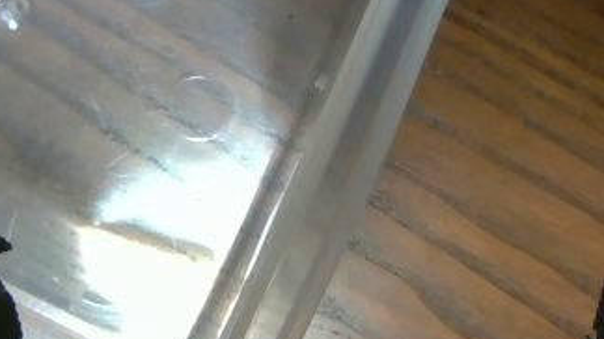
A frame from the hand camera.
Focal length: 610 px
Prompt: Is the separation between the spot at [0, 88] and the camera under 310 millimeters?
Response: yes

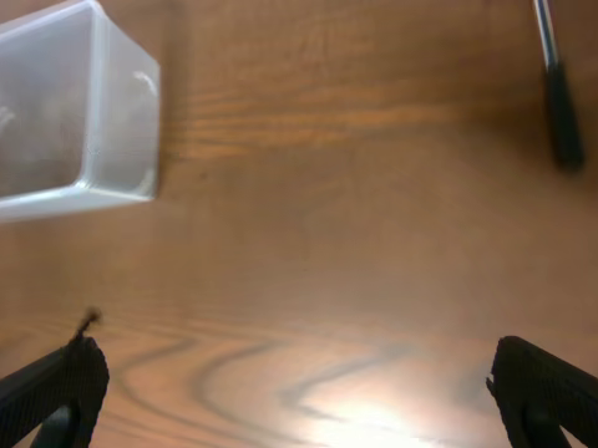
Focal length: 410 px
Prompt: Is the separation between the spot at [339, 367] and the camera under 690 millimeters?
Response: yes

